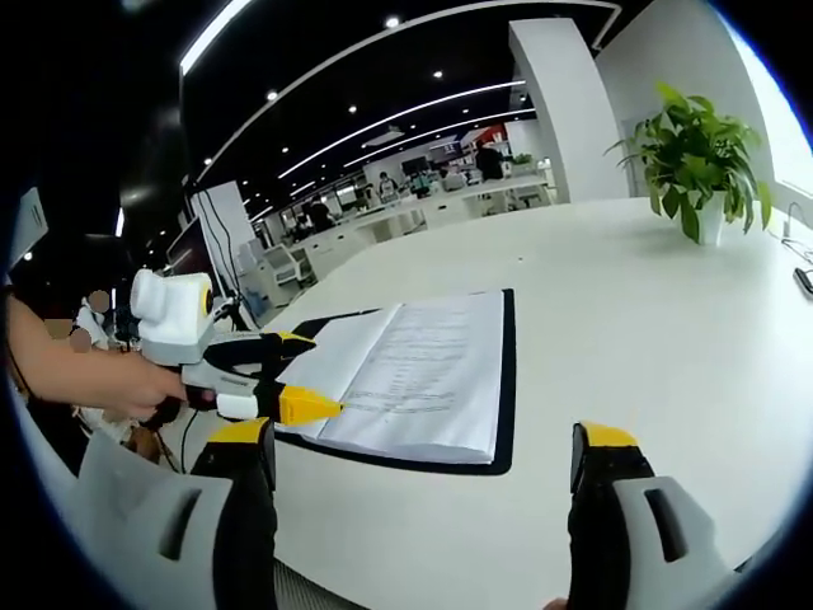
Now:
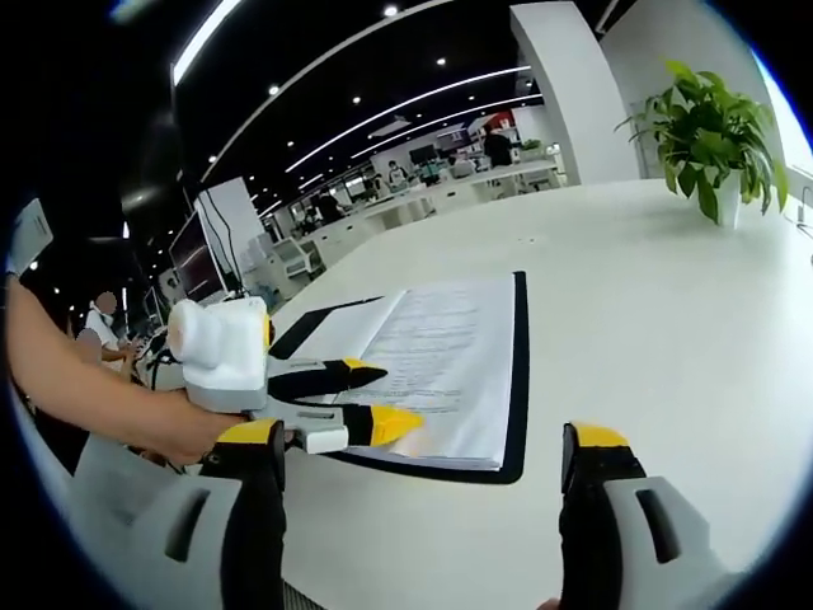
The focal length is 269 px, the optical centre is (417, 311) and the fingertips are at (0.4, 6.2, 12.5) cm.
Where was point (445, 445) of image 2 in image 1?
[439, 440]
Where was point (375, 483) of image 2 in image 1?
[371, 477]
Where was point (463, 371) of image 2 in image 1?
[456, 378]
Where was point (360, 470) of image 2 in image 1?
[357, 466]
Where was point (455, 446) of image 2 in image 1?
[448, 441]
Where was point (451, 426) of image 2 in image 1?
[445, 423]
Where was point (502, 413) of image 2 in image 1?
[492, 412]
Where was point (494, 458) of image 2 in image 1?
[486, 451]
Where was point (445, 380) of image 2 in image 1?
[441, 386]
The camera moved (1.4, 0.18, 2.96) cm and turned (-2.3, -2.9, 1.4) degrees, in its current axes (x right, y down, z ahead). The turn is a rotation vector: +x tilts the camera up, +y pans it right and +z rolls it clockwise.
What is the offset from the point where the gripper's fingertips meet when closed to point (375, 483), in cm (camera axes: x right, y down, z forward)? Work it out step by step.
Match in image 1: (371, 477)
Lens distortion: too large to triangulate
Depth by eye ≈ 17.9 cm
Right of the camera ≈ -3.3 cm
Down from the camera ≈ 13.6 cm
Offset = (right, down, depth) - fingertips = (-3.3, 13.6, 17.9) - (0.4, 6.2, 12.5) = (-3.7, 7.4, 5.4) cm
Is that point where the fingertips would close? no
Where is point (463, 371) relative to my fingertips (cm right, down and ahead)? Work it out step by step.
Match in image 1: (456, 378)
Lens distortion: small
With the camera's turn undone = (456, 378) rotated by (2.3, 2.9, -1.4) degrees = (471, 366)
Shift in x = 471 - 463 = 8 px, too small to triangulate
Depth by eye ≈ 24.4 cm
Right of the camera ≈ 4.2 cm
Down from the camera ≈ 5.7 cm
Offset = (right, down, depth) - fingertips = (4.2, 5.7, 24.4) - (0.4, 6.2, 12.5) = (3.8, -0.5, 11.9) cm
Is that point where the fingertips would close? no
